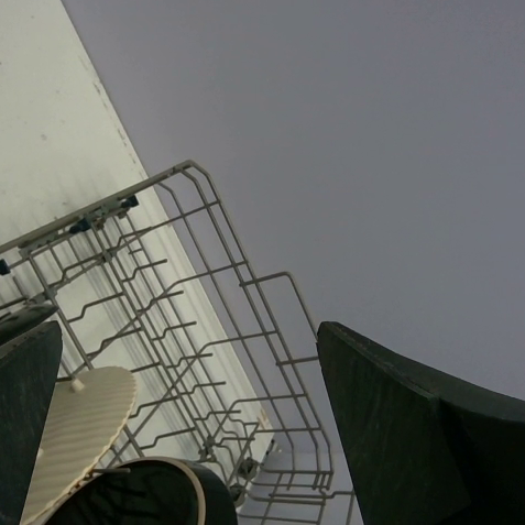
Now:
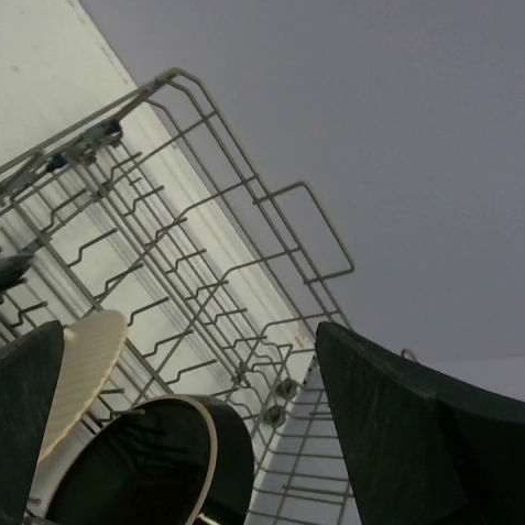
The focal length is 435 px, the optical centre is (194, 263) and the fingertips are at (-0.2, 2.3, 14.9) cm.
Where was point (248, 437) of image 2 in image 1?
[233, 501]
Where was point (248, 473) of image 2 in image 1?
out of view
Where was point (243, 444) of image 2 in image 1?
[227, 509]
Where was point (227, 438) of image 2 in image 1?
[213, 502]
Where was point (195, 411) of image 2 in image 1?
[181, 473]
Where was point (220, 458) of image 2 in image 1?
[208, 519]
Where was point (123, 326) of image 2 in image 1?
[136, 381]
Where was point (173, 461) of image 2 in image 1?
[153, 523]
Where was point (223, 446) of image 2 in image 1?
[210, 509]
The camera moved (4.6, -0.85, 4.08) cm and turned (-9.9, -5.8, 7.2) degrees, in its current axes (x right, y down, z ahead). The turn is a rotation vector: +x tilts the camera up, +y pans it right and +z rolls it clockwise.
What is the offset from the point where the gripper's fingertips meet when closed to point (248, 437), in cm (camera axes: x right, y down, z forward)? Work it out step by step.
Same point in image 1: (233, 501)
Lens distortion: small
With the camera's turn undone = (233, 501) rotated by (9.9, 5.8, -7.2) degrees = (297, 405)
Parallax in x = 297 - 248 = 49 px
Pixels from centre = 297 - 194 = 103 px
Depth = (focal length * move right - pixels from centre * move ahead) / parallax = (435 * 4.6 - 103 * 4.08) / 49 = (2001 - 420.24) / 49 = 1580.76 / 49 = 32.3 cm
Right of the camera = (x - centre x) * depth / focal length = (248 - 194) * 32.3 / 435 = 4.0 cm
Down from the camera = (y - centre y) * depth / focal length = (437 - 263) * 32.3 / 435 = 12.9 cm
Offset = (right, down, depth) - fingertips = (4.0, 12.9, 32.3) - (-0.2, 2.3, 14.9) = (4.2, 10.6, 17.4) cm
Between the fingers? no
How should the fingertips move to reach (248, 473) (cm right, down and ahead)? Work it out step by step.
Same point in image 1: out of view, so can't triangulate
Estimated depth ≈ 30.2 cm
Right of the camera = (x - centre x) * depth / focal length = (248 - 194) * 30.2 / 435 = 3.7 cm
Down from the camera = (y - centre y) * depth / focal length = (473 - 263) * 30.2 / 435 = 14.6 cm
Offset = (right, down, depth) - fingertips = (3.7, 14.6, 30.2) - (-0.2, 2.3, 14.9) = (3.9, 12.3, 15.3) cm
Between the fingers? no
